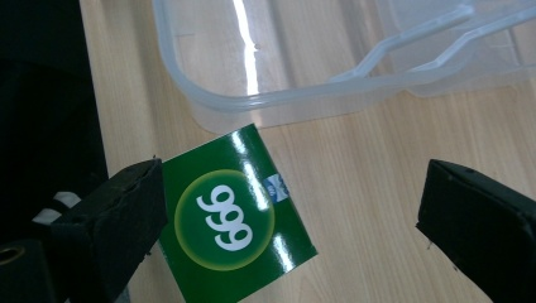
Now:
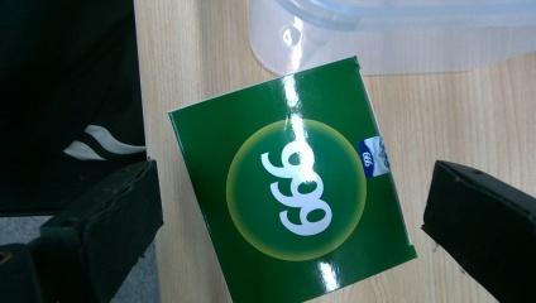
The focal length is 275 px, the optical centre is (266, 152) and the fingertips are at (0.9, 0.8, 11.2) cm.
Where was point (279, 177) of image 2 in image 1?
[211, 211]
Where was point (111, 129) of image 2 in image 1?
[79, 192]
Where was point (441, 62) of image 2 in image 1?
[338, 108]
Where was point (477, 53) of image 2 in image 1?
[363, 100]
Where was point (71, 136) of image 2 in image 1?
[40, 205]
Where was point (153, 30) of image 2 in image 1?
[112, 112]
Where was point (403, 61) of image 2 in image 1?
[309, 111]
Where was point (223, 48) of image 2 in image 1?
[169, 118]
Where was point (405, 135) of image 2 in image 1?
[321, 165]
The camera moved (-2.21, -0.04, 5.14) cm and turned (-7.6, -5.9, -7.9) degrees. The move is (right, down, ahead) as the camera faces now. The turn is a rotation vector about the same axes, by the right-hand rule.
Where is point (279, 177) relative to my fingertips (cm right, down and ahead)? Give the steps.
Match in image 1: (211, 211)
Lens distortion: small
With the camera's turn undone = (211, 211) rotated by (7.6, 5.9, 7.9) degrees = (236, 167)
Parallax in x = 236 - 279 = -43 px
Pixels from centre = 236 - 266 = -30 px
Depth = (focal length * move right - pixels from centre * move ahead) / parallax = (275 * (-2.21) - (-30) * 5.14) / (-43) = (-607.75 - (-154.2)) / (-43) = -453.55 / (-43) = 10.5 cm
Right of the camera = (x - centre x) * depth / focal length = (279 - 266) * 10.5 / 275 = 0.5 cm
Down from the camera = (y - centre y) * depth / focal length = (177 - 152) * 10.5 / 275 = 1.0 cm
From the fingertips = (right, down, depth) - fingertips = (0.5, 1.0, 10.5) - (0.9, 0.8, 11.2) = (-0.4, 0.2, -0.7) cm
Would the fingertips close on that exact spot? yes
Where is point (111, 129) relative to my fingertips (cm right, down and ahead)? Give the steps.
Match in image 1: (79, 192)
Lens distortion: small
With the camera's turn undone = (79, 192) rotated by (7.6, 5.9, 7.9) degrees = (117, 132)
Parallax in x = 117 - 111 = 6 px, too small to triangulate
Depth ~ 26.8 cm
Right of the camera = (x - centre x) * depth / focal length = (111 - 266) * 26.8 / 275 = -15.1 cm
Down from the camera = (y - centre y) * depth / focal length = (129 - 152) * 26.8 / 275 = -2.2 cm
From the fingertips = (right, down, depth) - fingertips = (-15.1, -2.2, 26.8) - (0.9, 0.8, 11.2) = (-16.0, -3.0, 15.6) cm
Would the fingertips close on that exact spot? no
